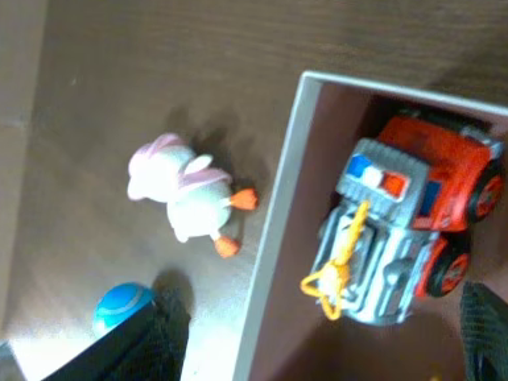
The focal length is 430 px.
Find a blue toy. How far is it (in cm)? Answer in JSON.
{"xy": [128, 297], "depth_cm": 39.8}
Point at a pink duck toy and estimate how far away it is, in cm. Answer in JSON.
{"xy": [176, 179], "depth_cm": 35.9}
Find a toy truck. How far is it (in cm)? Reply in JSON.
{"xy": [422, 173], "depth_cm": 18.0}
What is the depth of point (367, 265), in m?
0.188
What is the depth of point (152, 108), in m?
0.464
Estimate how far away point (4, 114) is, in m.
0.702
